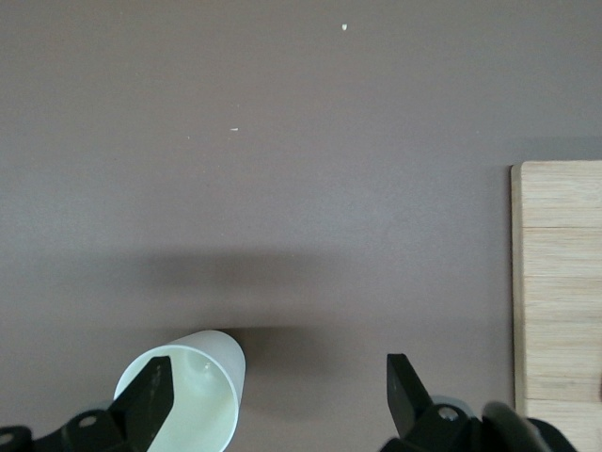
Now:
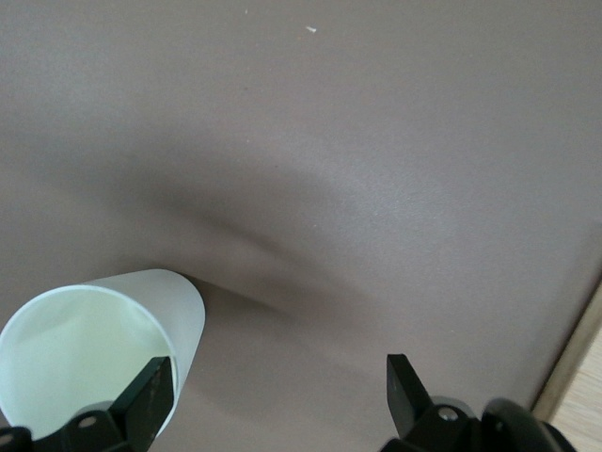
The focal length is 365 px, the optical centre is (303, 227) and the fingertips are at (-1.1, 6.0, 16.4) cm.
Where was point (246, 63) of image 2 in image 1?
[202, 168]
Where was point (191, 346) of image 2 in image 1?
[240, 373]
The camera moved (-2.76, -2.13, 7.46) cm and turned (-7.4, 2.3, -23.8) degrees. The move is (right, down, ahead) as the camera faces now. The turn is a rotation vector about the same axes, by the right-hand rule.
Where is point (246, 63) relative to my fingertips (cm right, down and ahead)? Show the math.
Match in image 1: (202, 168)
Lens distortion: small
With the camera's turn undone = (202, 168) rotated by (7.4, -2.3, 23.8) degrees = (226, 78)
Parallax in x = 226 − 246 = -20 px
Pixels from centre = 226 − 303 = -77 px
Depth = (focal length × move right − pixels from centre × move ahead) ÷ parallax = (365 × (-2.76) − (-77) × 7.46) ÷ (-20) = (-1007.4 − (-574.42)) ÷ (-20) = -432.98 ÷ (-20) = 21.6 cm
Right of the camera = (x − centre x) × depth ÷ focal length = (246 − 303) × 21.6 ÷ 365 = -3.4 cm
Down from the camera = (y − centre y) × depth ÷ focal length = (63 − 227) × 21.6 ÷ 365 = -9.7 cm
Offset = (right, down, depth) − fingertips = (-3.4, -9.7, 21.6) − (-1.1, 6.0, 16.4) = (-2.3, -15.7, 5.2) cm
Is that point where the fingertips would close? no
